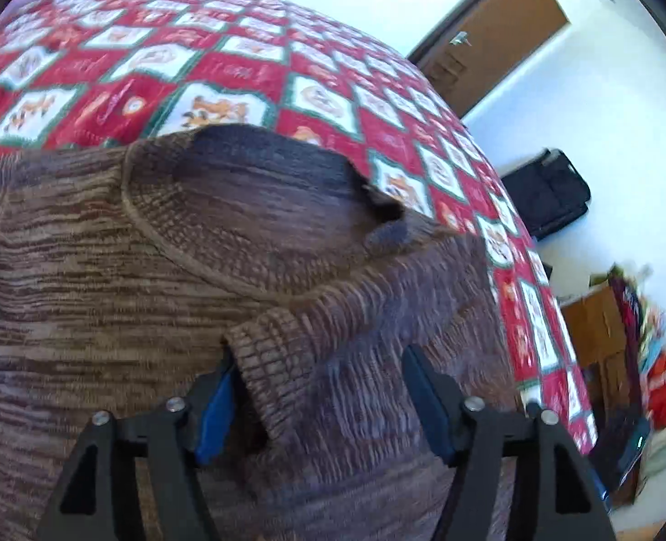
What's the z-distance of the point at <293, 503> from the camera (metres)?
Roughly 0.089m.
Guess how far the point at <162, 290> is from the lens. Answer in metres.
Roughly 0.103m.
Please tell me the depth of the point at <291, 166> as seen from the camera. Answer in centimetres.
Roughly 17.4cm.
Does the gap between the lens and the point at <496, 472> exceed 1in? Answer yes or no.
Yes.
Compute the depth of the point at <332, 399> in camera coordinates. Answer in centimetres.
Roughly 11.9cm.
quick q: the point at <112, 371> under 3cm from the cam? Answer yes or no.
No.
